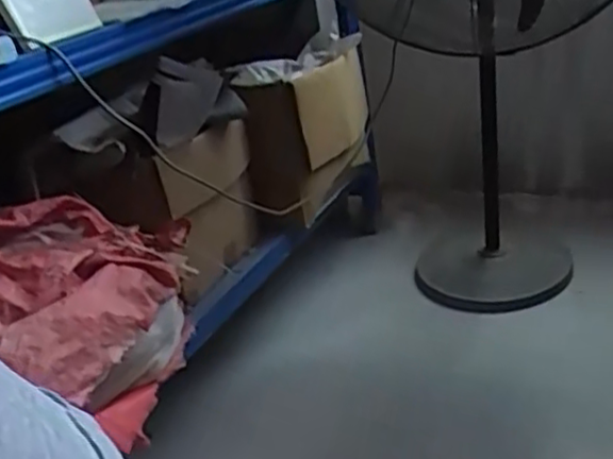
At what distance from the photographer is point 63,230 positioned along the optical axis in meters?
1.230

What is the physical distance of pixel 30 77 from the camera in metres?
1.094

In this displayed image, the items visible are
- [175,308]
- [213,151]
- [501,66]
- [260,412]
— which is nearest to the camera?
[175,308]

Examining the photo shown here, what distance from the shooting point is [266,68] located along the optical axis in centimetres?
159.7

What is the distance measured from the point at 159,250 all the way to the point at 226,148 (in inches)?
11.45

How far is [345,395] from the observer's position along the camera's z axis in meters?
2.057

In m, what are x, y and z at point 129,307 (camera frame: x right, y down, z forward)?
(-0.269, 0.121, 1.154)

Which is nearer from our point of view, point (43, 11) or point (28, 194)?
point (43, 11)

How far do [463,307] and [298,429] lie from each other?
607 millimetres

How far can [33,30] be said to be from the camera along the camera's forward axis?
3.474 ft

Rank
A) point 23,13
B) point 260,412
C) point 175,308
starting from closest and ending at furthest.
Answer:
point 23,13
point 175,308
point 260,412

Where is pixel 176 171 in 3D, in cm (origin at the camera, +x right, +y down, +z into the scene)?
(-21.4, -9.6, 124.6)

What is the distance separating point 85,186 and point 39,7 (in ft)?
1.031

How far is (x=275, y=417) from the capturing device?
2.148 m

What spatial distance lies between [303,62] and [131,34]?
0.513 metres

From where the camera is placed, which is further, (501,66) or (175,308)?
(501,66)

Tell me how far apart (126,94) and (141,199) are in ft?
0.610

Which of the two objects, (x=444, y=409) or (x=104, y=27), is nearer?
(x=104, y=27)

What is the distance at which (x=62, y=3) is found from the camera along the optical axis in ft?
3.537

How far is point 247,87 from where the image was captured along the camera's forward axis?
1.556m

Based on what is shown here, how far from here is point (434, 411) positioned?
1.894 meters

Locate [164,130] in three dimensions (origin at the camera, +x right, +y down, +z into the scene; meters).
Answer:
(-0.251, -0.177, 1.347)

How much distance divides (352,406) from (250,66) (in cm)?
98.9
